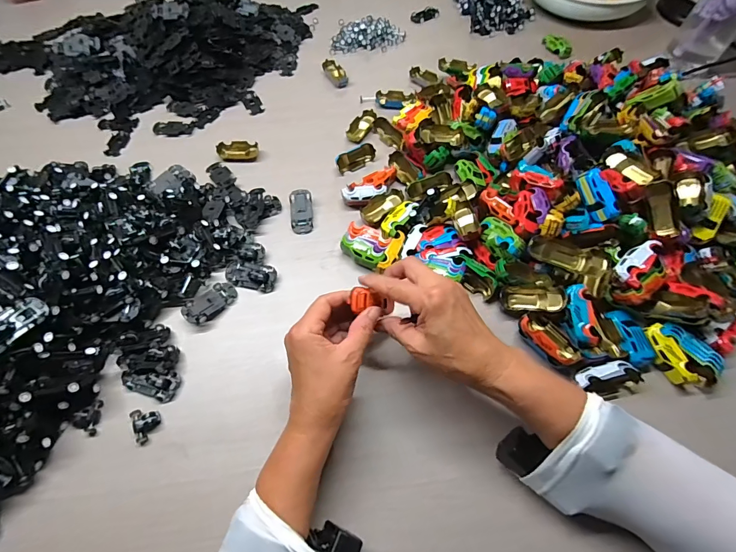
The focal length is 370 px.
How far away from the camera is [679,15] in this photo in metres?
0.726

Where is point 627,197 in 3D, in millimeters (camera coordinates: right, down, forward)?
(294, -90, 438)

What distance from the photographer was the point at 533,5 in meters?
0.774

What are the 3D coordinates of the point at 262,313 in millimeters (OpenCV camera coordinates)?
(-129, 45, 448)

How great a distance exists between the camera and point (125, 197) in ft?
1.590

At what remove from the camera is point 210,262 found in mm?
465

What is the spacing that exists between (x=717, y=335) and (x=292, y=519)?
0.457 metres

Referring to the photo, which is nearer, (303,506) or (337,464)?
(303,506)

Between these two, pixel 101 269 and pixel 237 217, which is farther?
pixel 237 217

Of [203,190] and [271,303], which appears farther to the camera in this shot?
[203,190]

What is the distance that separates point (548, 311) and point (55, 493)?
1.749 feet

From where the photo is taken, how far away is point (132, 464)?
367 mm

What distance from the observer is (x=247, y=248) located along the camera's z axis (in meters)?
0.476

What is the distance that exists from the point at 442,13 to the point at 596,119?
1.445 feet

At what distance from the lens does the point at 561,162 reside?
1.761 ft

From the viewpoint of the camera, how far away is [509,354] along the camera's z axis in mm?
331

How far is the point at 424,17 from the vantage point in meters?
0.761

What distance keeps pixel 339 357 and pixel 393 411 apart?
0.115m

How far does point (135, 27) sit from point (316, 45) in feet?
1.052

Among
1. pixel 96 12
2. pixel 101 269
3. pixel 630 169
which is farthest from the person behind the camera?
pixel 96 12

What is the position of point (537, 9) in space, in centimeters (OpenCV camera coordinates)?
(34.9, -55.5, 76.9)

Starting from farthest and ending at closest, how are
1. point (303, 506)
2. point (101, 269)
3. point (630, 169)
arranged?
point (630, 169), point (101, 269), point (303, 506)

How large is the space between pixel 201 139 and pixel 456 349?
1.703ft
